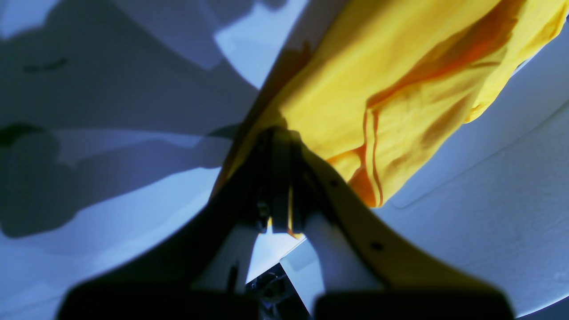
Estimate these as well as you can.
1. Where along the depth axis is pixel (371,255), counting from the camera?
Pixel (371,255) sits about 5.5 cm away.
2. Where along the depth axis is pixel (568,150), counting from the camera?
Pixel (568,150) sits about 43.0 cm away.
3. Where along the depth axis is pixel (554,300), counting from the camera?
Pixel (554,300) sits about 49.0 cm away.
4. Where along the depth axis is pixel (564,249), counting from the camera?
Pixel (564,249) sits about 46.4 cm away.
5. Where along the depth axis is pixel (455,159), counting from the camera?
Pixel (455,159) sits about 55.9 cm away.
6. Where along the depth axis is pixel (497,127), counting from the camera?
Pixel (497,127) sits about 49.3 cm away.
